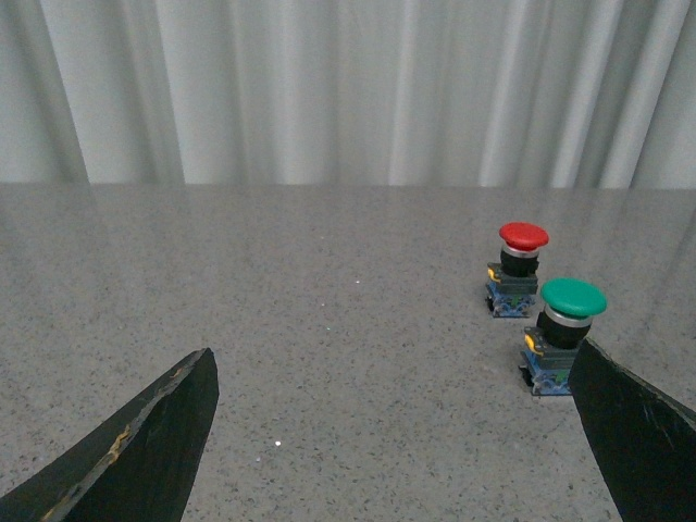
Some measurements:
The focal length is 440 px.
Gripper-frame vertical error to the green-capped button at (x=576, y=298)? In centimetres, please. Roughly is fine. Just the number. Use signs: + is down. 8
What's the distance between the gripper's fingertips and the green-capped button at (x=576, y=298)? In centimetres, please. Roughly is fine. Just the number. 21
